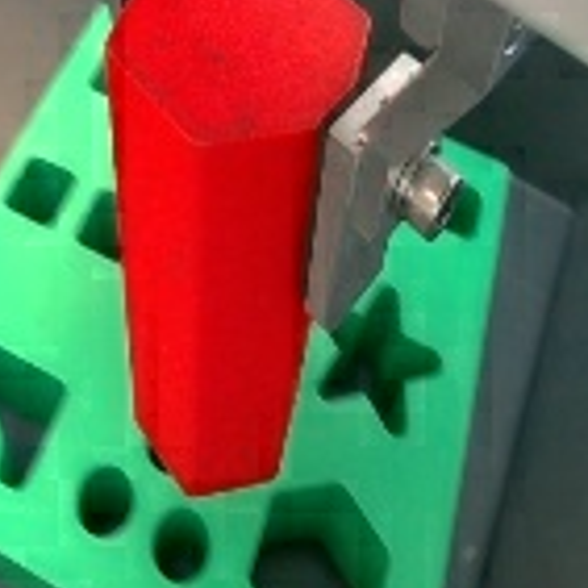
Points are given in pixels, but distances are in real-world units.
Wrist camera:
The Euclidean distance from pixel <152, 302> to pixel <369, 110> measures 2.5 inches.
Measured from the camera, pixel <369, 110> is 4.5 inches away.
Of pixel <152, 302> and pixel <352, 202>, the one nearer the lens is pixel <352, 202>.
